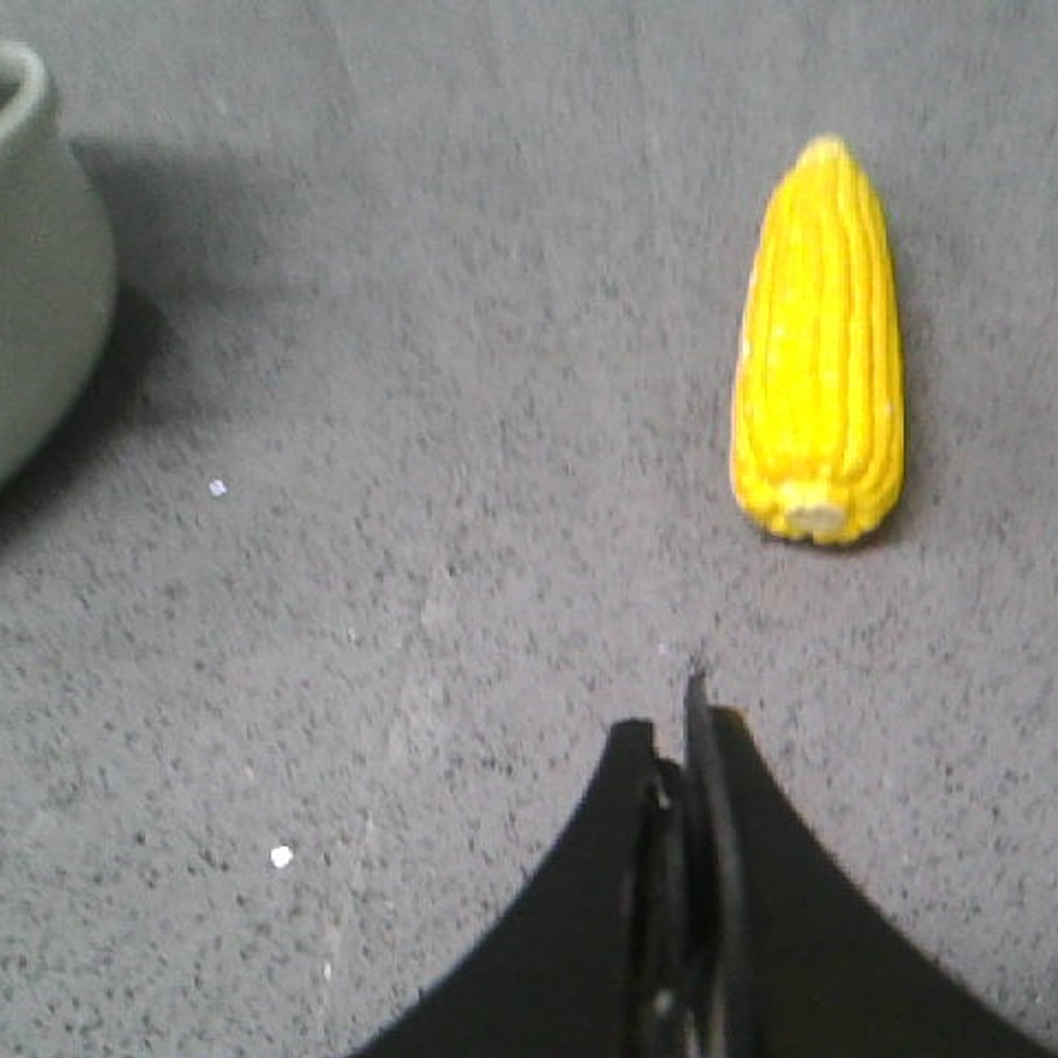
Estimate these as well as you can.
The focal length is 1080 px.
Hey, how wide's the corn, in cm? 4.9 centimeters
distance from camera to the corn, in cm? 30.8 centimeters
